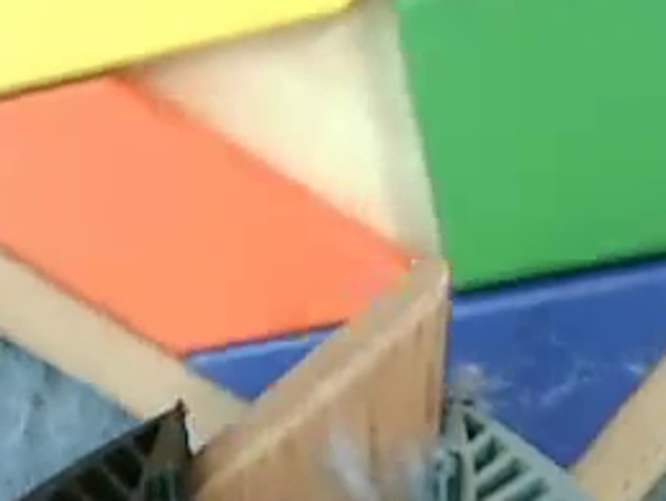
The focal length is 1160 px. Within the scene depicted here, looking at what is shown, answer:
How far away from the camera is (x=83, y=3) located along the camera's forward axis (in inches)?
5.25

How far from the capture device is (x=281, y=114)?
0.469ft

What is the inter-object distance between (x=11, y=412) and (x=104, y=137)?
4.8 centimetres

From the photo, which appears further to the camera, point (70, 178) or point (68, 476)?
point (70, 178)

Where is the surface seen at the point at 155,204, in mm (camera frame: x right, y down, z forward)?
(-22, -6, 144)

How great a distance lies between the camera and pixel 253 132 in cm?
14.4

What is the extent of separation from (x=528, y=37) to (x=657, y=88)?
1.5cm

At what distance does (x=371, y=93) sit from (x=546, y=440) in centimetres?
4.9

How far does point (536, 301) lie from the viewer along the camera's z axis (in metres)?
0.142

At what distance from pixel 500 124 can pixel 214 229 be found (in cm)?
3.7

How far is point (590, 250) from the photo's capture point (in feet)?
0.454

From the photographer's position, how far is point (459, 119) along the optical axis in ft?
0.442

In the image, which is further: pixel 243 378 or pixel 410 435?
pixel 243 378

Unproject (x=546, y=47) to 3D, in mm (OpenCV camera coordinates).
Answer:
(24, -23, 130)

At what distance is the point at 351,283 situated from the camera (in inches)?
5.67

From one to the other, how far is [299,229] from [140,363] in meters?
0.029

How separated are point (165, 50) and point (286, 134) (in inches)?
0.74

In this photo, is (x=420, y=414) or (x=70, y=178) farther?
(x=70, y=178)

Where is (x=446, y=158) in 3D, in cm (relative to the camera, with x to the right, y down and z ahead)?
(1.3, -1.1, 13.7)

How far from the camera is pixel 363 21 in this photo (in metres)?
0.137

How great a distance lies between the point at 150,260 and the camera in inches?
5.78
